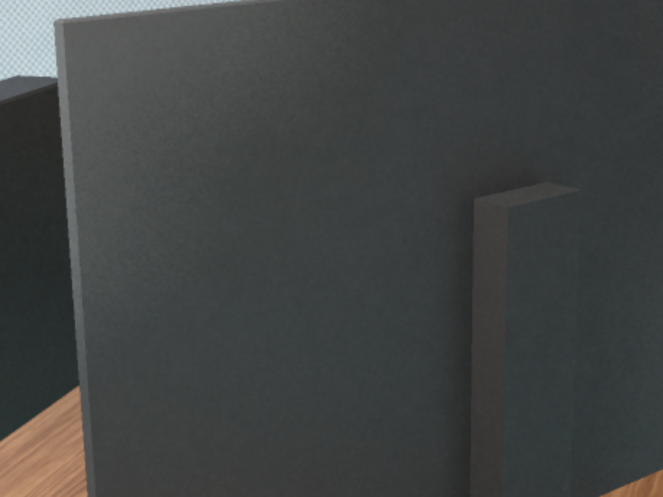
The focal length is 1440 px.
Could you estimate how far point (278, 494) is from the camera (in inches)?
28.09

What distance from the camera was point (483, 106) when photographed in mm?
746

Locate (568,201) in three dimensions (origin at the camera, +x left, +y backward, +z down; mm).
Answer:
(-126, -764, -25)

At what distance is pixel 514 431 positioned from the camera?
77.6 centimetres

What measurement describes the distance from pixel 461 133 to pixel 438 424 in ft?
0.518

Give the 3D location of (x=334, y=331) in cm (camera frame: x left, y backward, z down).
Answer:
(-0.1, -71.4, 4.1)

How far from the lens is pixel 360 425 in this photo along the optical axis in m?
0.739

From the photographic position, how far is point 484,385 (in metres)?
0.775

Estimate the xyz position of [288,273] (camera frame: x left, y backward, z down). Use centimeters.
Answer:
(2.1, -68.8, 1.2)

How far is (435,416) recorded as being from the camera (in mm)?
773

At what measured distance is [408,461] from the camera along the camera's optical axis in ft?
2.516

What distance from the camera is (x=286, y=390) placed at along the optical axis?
0.703 m

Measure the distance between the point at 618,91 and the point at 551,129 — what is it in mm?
56

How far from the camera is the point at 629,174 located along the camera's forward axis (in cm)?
83.2
